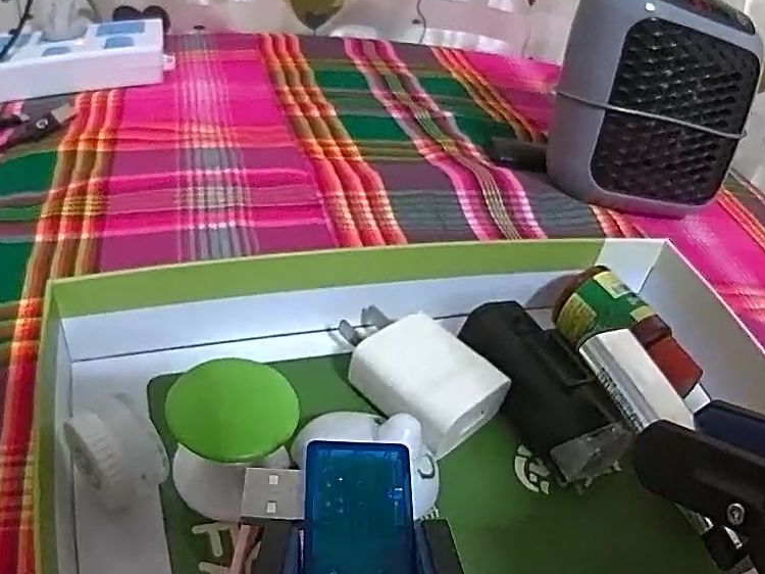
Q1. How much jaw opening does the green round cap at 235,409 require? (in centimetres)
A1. 3.3 cm

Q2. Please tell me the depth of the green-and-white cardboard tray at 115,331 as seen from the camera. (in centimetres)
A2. 18.9 cm

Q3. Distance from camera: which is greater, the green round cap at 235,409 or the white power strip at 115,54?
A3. the white power strip

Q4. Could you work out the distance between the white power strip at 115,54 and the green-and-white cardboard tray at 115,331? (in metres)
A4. 0.242 m

